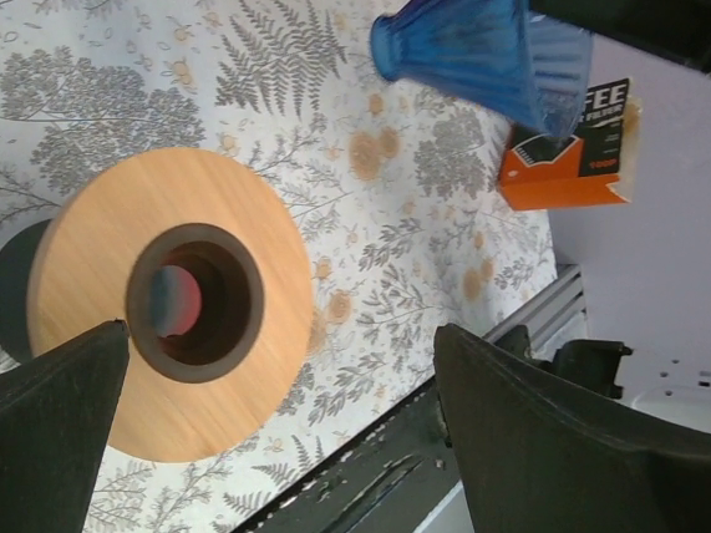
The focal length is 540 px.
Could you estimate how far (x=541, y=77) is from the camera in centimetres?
24.3

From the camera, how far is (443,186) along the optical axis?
1.963 ft

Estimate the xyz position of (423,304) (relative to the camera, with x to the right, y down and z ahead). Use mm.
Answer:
(68, 39, 565)

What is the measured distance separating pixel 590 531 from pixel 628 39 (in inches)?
8.68

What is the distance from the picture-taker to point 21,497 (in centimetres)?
8.4

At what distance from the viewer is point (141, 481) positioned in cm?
32.7

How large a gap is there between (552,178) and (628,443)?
620 millimetres

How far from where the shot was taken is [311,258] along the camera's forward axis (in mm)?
446

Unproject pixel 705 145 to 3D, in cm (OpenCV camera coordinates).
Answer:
(43.8, -15.4, 73.0)

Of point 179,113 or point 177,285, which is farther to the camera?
point 179,113

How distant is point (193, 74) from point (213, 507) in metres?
0.306

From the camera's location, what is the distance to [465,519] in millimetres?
607

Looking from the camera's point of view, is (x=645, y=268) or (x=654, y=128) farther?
(x=645, y=268)

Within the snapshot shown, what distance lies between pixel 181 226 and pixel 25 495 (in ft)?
0.404

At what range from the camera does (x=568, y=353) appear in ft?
1.893

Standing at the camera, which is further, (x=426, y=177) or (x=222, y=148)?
(x=426, y=177)

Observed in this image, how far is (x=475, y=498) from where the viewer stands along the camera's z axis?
0.399 ft
